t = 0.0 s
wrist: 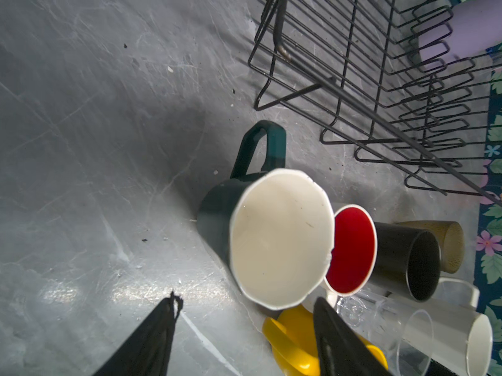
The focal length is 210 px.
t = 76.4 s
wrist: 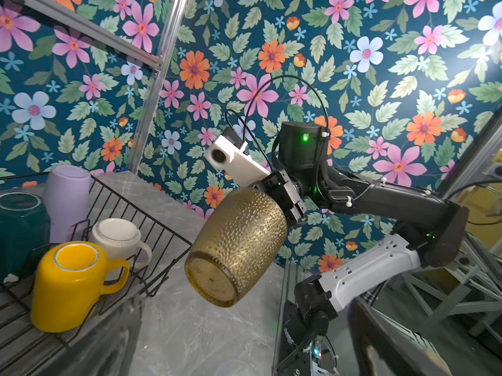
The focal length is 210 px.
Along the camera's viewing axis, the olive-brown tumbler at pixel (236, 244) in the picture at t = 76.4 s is 160 mm out.
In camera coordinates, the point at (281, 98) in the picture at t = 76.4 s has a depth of 710 mm.
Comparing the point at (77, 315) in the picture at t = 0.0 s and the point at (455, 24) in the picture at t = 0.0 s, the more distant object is the point at (455, 24) in the picture at t = 0.0 s.
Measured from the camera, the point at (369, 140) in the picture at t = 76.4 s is 676 mm away.
